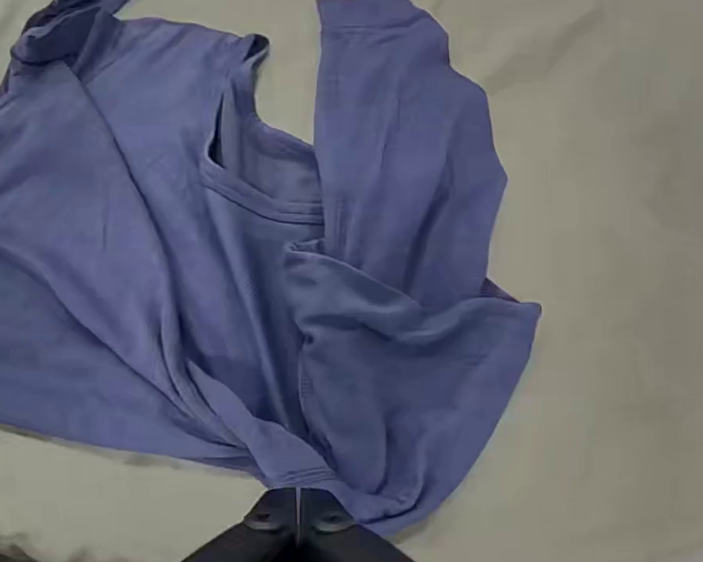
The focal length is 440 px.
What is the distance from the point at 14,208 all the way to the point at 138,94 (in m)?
0.126

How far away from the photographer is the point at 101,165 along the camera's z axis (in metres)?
0.265

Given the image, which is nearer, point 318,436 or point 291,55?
point 318,436

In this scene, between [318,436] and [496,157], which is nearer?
[318,436]

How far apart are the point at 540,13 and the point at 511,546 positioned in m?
0.438

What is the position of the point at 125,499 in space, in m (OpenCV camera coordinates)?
(-0.118, 0.117, 0.197)

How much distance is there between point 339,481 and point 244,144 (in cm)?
20.9

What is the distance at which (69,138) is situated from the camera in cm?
27.7

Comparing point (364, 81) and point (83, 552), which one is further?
point (364, 81)

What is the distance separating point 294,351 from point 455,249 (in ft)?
0.354

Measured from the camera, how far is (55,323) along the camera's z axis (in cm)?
22.0

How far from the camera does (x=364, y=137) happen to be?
0.908 ft

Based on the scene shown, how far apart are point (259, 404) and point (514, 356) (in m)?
0.138

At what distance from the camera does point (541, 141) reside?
0.288 m

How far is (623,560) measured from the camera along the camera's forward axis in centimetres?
19.4

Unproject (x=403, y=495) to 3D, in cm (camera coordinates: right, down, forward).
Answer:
(2.8, 10.6, 20.4)

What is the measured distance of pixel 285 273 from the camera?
0.778 feet

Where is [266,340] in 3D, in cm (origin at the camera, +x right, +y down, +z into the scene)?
(-4.4, 3.1, 22.4)

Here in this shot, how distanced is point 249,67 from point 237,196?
12.2 cm

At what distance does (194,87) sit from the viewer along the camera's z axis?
29.6 cm

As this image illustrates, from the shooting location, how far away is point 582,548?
196 millimetres
